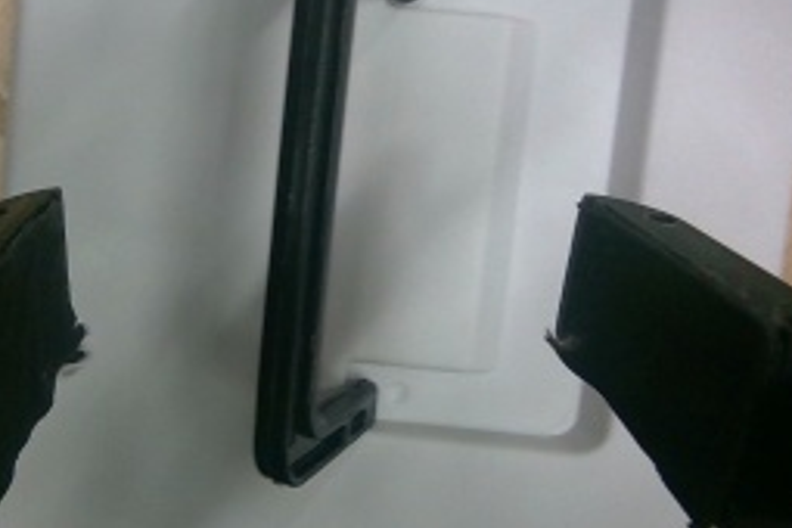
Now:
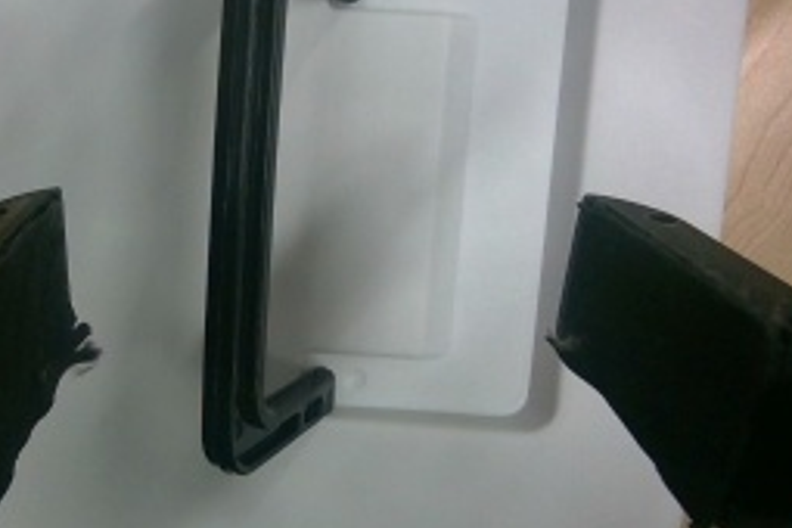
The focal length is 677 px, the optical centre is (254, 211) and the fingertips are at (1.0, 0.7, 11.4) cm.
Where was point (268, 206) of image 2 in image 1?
[333, 200]
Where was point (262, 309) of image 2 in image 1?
[321, 309]
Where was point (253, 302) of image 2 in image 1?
[313, 302]
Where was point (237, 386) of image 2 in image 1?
[293, 393]
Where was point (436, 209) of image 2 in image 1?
[488, 218]
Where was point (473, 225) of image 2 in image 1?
[526, 236]
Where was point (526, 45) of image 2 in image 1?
[587, 52]
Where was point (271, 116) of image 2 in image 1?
[338, 109]
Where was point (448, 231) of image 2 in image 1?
[500, 241]
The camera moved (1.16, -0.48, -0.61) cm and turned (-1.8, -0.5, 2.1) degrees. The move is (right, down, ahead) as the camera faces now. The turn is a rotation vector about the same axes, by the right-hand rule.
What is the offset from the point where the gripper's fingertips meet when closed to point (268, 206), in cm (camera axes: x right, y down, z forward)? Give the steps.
Same point in image 1: (333, 200)
Lens distortion: small
Without the rotation = (333, 200) rotated by (1.8, 0.5, -2.1) degrees = (338, 176)
Shift in x = 338 - 268 = 70 px
Pixels from centre = 338 - 254 = 84 px
Depth = (focal length * move right - pixels from centre * move ahead) / shift = (677 * 1.16 - 84 * (-0.61)) / 70 = (785.32 - (-51.24)) / 70 = 836.56 / 70 = 12.0 cm
Right of the camera = (x - centre x) * depth / focal length = (268 - 254) * 12.0 / 677 = 0.2 cm
Down from the camera = (y - centre y) * depth / focal length = (206 - 211) * 12.0 / 677 = -0.1 cm
From the fingertips = (right, down, depth) - fingertips = (0.2, -0.1, 12.0) - (1.0, 0.7, 11.4) = (-0.8, -0.8, 0.6) cm
Between the fingers? maybe
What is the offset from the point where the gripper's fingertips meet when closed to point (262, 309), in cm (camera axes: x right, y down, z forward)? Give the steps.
Same point in image 1: (321, 309)
Lens distortion: small
Without the rotation = (321, 309) rotated by (1.8, 0.5, -2.1) degrees = (330, 285)
Shift in x = 330 - 262 = 68 px
Pixels from centre = 330 - 254 = 76 px
Depth = (focal length * move right - pixels from centre * move ahead) / shift = (677 * 1.16 - 76 * (-0.61)) / 68 = (785.32 - (-46.36)) / 68 = 831.68 / 68 = 12.2 cm
Right of the camera = (x - centre x) * depth / focal length = (262 - 254) * 12.2 / 677 = 0.1 cm
Down from the camera = (y - centre y) * depth / focal length = (309 - 211) * 12.2 / 677 = 1.8 cm
From the fingertips = (right, down, depth) - fingertips = (0.1, 1.8, 12.2) - (1.0, 0.7, 11.4) = (-0.9, 1.1, 0.8) cm
Between the fingers? maybe
